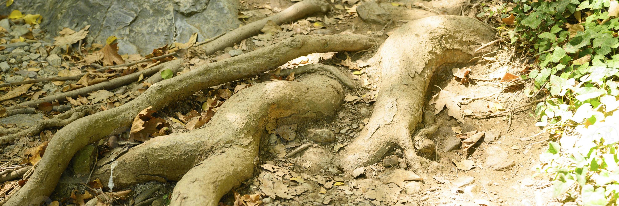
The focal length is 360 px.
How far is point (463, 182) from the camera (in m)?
2.736
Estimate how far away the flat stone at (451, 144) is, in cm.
314.1
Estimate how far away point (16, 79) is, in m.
3.883
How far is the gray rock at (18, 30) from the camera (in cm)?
467.6
